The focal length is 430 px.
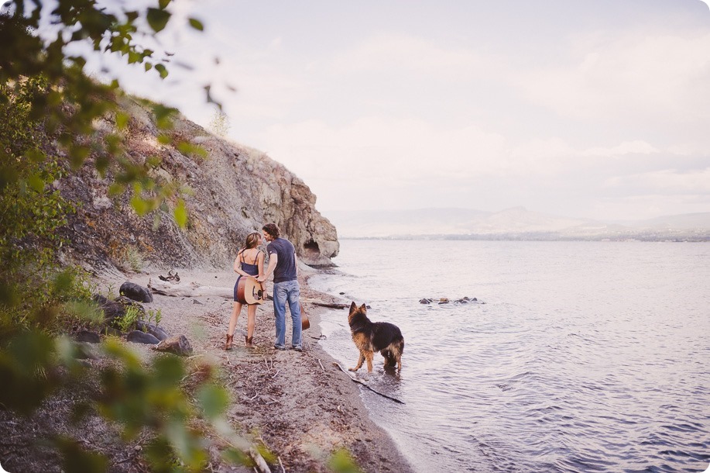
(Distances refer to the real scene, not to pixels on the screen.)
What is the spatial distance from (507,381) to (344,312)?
10291mm

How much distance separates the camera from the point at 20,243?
10594 mm

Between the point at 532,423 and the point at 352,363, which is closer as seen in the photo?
the point at 532,423

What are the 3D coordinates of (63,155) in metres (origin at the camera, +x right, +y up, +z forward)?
(-8.62, 2.39, 12.79)

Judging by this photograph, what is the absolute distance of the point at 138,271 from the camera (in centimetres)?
1614

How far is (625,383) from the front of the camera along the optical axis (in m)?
10.6

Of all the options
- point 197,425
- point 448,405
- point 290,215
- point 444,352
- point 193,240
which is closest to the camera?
point 197,425

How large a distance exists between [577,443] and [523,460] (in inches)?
54.8

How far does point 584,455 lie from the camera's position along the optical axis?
6.68 metres

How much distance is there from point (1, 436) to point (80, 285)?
3074 mm

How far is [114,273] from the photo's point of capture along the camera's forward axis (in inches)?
580

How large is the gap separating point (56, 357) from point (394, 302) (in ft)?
78.6

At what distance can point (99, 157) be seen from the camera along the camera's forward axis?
5.32 ft

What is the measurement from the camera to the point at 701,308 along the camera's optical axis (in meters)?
24.7

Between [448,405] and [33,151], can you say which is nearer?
[33,151]

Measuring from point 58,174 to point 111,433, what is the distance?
3145 millimetres

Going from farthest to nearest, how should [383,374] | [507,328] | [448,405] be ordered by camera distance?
[507,328], [383,374], [448,405]

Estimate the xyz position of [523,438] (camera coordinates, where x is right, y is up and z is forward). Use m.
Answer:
(2.78, -3.33, 7.14)

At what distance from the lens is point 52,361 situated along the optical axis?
1045 mm

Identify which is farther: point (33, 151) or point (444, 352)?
point (444, 352)

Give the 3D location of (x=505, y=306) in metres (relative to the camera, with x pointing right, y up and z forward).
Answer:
(8.67, -4.04, 25.00)

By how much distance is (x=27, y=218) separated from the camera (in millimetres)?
5492

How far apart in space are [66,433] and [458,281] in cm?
3878
